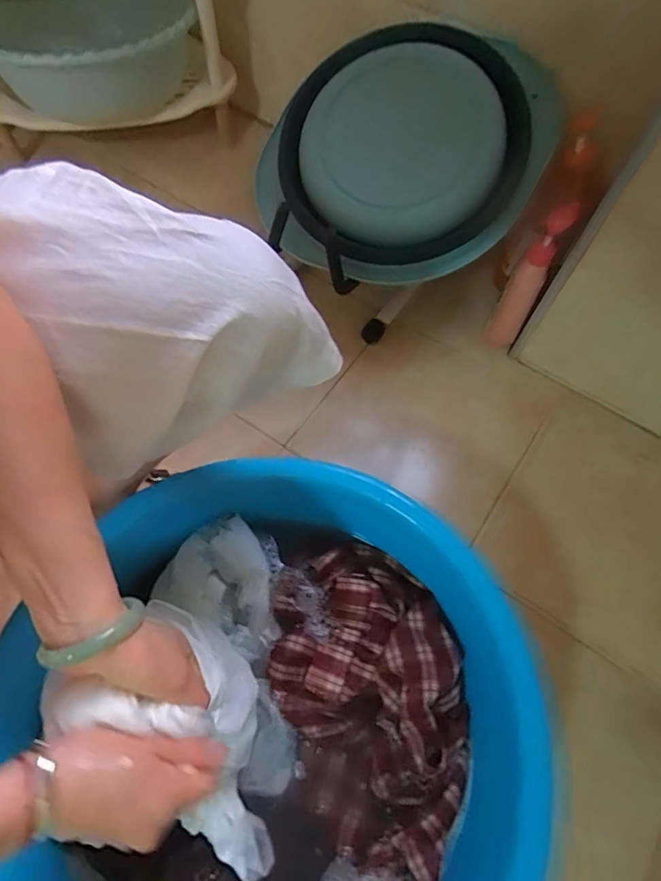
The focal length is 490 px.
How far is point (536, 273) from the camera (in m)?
0.692
